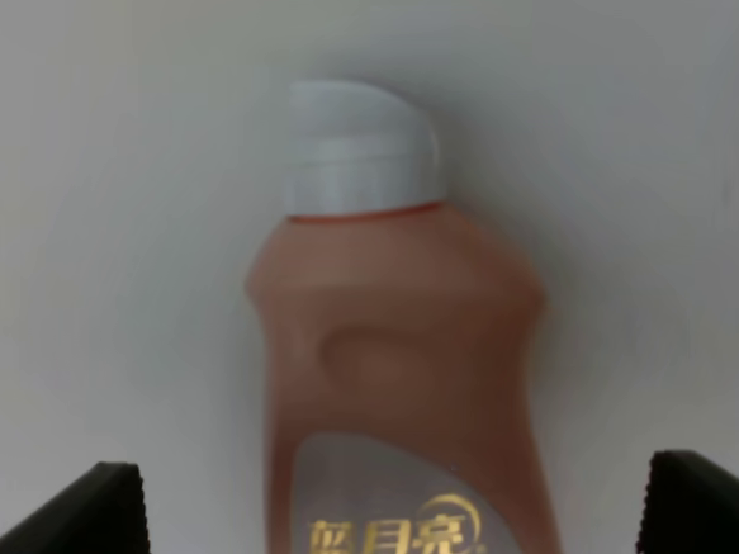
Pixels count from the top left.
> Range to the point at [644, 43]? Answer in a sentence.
From the lens, the point at [644, 43] is about 166 millimeters away.
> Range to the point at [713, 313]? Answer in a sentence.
From the lens, the point at [713, 313] is about 176 millimeters away.
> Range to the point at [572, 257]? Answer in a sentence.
From the lens, the point at [572, 257] is about 176 millimeters away.
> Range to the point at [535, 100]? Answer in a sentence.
From the lens, the point at [535, 100] is about 169 millimeters away.
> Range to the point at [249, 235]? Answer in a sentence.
From the lens, the point at [249, 235] is about 178 millimeters away.
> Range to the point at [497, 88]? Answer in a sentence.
From the lens, the point at [497, 88] is about 169 millimeters away.
